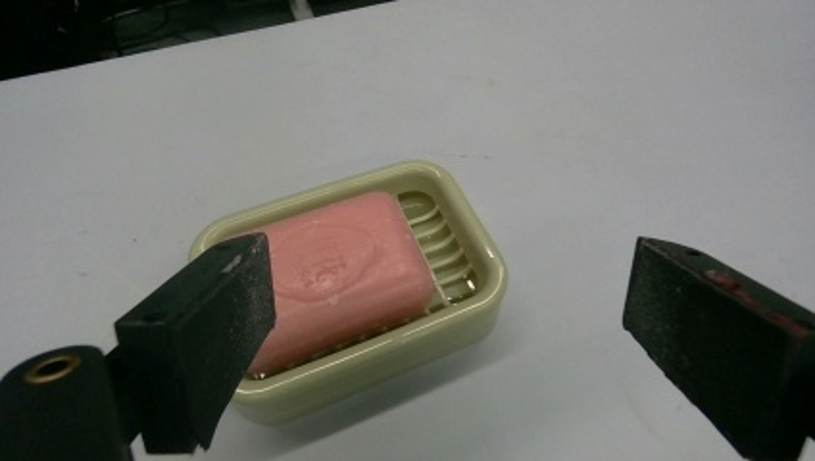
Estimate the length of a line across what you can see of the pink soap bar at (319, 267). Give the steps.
Actual size ≈ 5.3 cm
Endpoints: (300, 215), (347, 341)
Size in the image = √((347 − 300)² + (341 − 215)²) = 134 px
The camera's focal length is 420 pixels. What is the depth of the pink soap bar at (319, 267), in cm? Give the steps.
Depth = focal length × actual size / size in the image = 420 × 5.3 / 134 = 16.6 cm
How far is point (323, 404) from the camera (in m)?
0.169
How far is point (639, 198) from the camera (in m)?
0.233
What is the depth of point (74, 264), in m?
0.205
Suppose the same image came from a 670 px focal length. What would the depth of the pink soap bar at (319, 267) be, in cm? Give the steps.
Depth = focal length × actual size / size in the image = 670 × 5.3 / 134 = 26.5 cm
